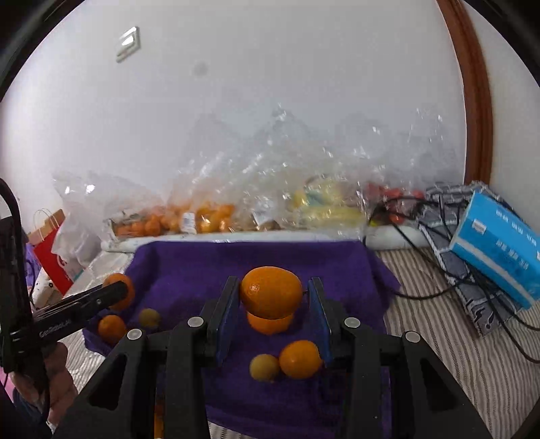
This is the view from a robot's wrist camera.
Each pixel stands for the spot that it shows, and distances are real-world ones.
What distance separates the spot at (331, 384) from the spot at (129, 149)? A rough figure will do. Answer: Between the spot at (331, 384) and the spot at (129, 149), the distance is 24in.
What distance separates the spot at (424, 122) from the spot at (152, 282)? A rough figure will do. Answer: Between the spot at (424, 122) and the spot at (152, 282), the distance is 21in.
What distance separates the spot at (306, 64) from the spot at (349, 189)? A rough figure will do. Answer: Between the spot at (306, 64) and the spot at (349, 189), the distance is 10in.
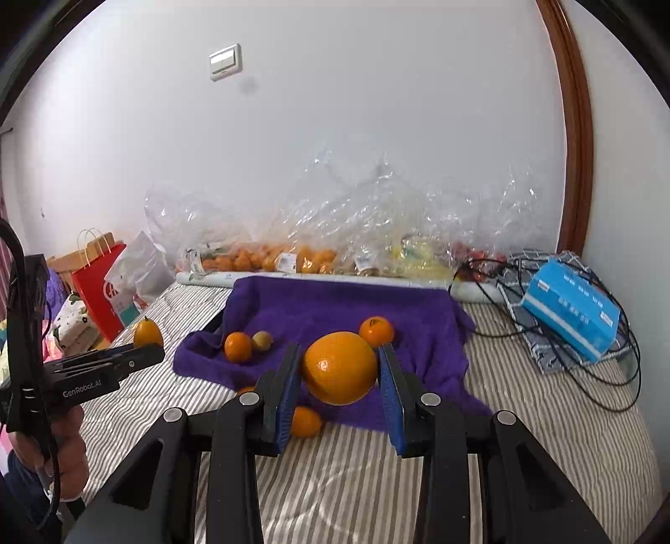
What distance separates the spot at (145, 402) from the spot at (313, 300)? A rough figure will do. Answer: Between the spot at (145, 402) and the spot at (313, 300), the distance is 12in.
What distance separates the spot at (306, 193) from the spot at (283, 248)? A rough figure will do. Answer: Between the spot at (306, 193) and the spot at (283, 248), the distance is 5in.
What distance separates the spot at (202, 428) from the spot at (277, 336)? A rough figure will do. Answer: Between the spot at (202, 428) and the spot at (277, 336), the distance is 12in.
